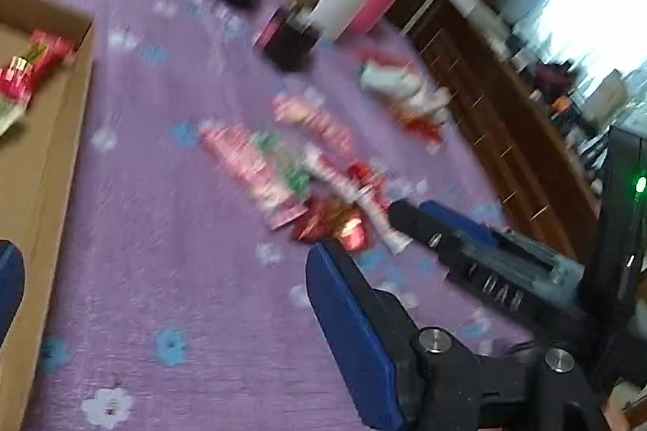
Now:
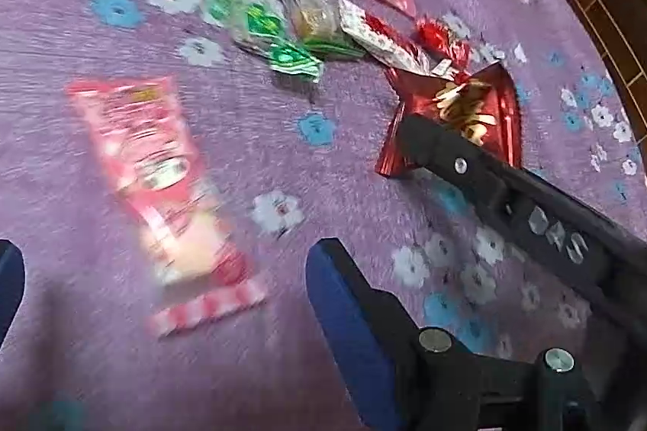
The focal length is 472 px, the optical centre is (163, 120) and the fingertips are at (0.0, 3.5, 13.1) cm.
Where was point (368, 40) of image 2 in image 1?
[319, 173]
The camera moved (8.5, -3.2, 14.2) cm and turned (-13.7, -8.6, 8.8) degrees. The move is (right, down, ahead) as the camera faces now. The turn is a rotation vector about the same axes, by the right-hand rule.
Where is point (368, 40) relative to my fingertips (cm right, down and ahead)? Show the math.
Same point in image 1: (319, 173)
Lens distortion: too large to triangulate
Depth ≈ 22.1 cm
Right of the camera ≈ 10.4 cm
Down from the camera ≈ -4.1 cm
From the fingertips = (right, down, depth) - fingertips = (10.4, -4.1, 22.1) - (0.0, 3.5, 13.1) = (10.4, -7.6, 9.0) cm
Would the fingertips close on that exact spot? no
